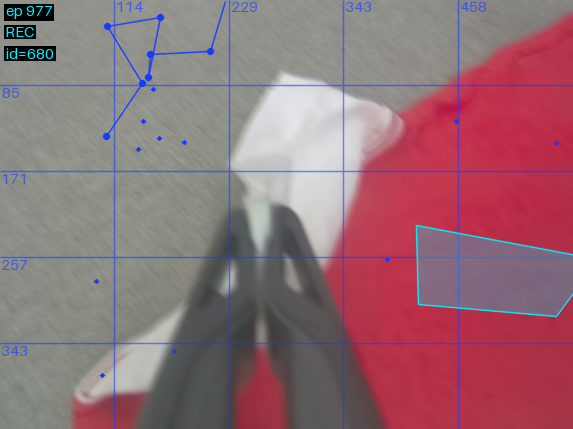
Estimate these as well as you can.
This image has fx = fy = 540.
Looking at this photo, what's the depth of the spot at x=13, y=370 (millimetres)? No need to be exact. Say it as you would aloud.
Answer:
Two hundred one millimetres.
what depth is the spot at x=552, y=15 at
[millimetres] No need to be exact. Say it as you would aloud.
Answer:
Three hundred twenty-eight millimetres.
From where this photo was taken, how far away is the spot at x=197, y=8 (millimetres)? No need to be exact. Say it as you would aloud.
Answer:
Three hundred nine millimetres.
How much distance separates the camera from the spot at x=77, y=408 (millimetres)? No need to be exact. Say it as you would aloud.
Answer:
One hundred ninety-four millimetres.
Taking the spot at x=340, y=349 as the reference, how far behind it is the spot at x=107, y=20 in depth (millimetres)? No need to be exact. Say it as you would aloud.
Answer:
Two hundred twenty-nine millimetres.
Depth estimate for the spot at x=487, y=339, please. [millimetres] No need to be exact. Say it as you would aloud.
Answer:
Two hundred twenty-three millimetres.
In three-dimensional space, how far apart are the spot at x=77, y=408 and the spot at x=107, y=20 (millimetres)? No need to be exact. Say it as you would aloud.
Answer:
Two hundred thirteen millimetres.
